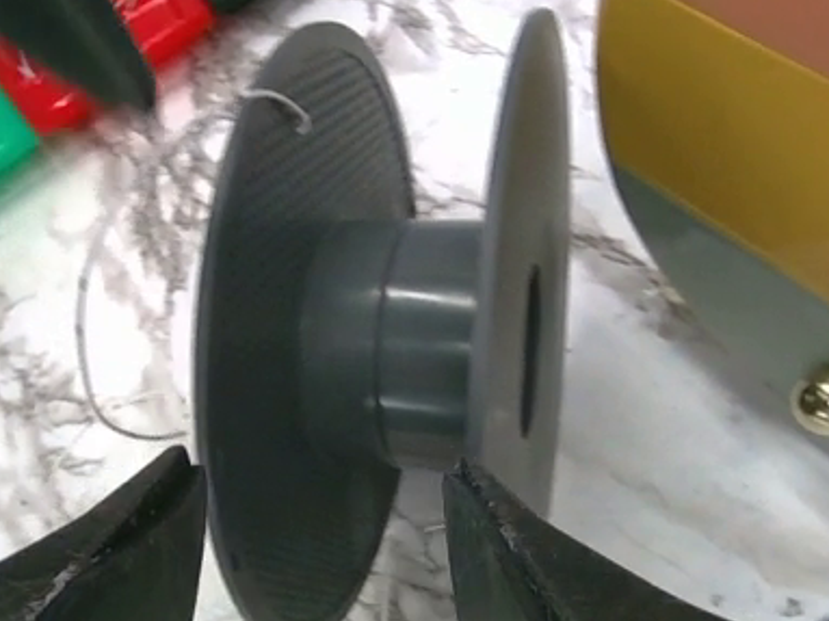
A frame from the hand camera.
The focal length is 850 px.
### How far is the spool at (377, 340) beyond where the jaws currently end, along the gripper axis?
2.8 inches

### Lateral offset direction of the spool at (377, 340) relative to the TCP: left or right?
Right

